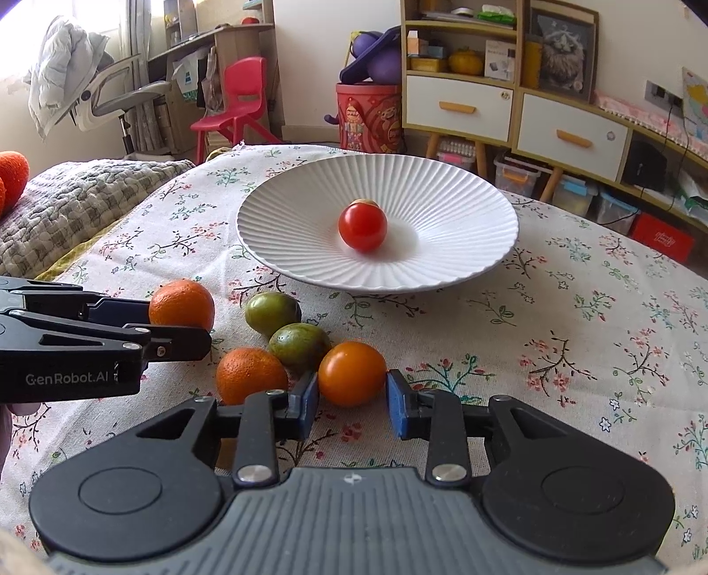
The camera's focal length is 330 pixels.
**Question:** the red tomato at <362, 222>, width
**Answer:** around 3.7cm

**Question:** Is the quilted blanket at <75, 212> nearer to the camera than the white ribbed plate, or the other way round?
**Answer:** the white ribbed plate

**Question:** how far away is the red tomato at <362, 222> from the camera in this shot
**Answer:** around 23.1cm

